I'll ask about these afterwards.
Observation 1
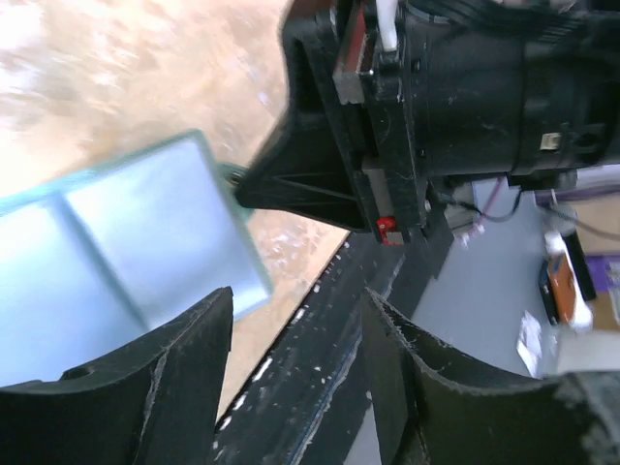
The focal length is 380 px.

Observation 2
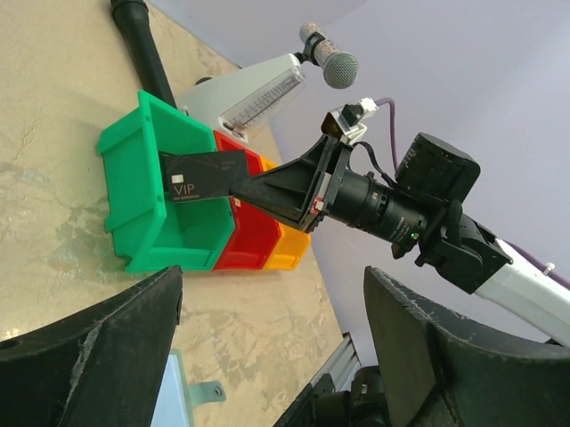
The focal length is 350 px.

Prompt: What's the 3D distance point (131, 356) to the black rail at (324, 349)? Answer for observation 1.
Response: 20.7 cm.

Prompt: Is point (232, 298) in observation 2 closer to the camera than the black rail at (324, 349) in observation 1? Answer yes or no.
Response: No.

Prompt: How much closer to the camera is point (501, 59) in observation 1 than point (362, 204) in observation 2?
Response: 24.9 cm.

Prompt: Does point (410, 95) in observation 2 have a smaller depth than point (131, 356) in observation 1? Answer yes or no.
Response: No.

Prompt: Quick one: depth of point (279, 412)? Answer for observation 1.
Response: 24.4 cm.

